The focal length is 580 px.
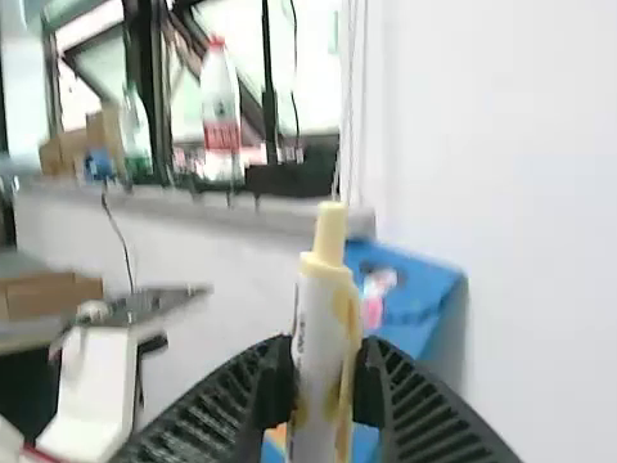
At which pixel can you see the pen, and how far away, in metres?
(321, 353), 0.125 metres

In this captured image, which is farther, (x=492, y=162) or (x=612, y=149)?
(x=492, y=162)

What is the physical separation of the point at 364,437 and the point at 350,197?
284mm

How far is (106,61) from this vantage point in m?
1.943

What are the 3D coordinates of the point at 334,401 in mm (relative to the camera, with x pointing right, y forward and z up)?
(6, 128, -38)

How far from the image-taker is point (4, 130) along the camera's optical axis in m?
2.602

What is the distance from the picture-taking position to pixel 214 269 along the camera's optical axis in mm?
956

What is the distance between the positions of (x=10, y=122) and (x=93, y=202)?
1.524 metres

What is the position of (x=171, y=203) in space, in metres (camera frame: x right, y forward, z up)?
(-0.233, 1.019, 0.047)

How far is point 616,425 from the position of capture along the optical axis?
1.528 feet

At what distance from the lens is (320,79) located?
3.273 feet

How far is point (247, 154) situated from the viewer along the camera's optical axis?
1.062m

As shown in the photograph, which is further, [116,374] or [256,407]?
[116,374]

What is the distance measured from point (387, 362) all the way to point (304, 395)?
0.022 metres

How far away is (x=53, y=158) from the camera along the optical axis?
1.700 m

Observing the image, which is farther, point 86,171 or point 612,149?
point 86,171

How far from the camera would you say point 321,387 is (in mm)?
127

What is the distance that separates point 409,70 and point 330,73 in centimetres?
37.6
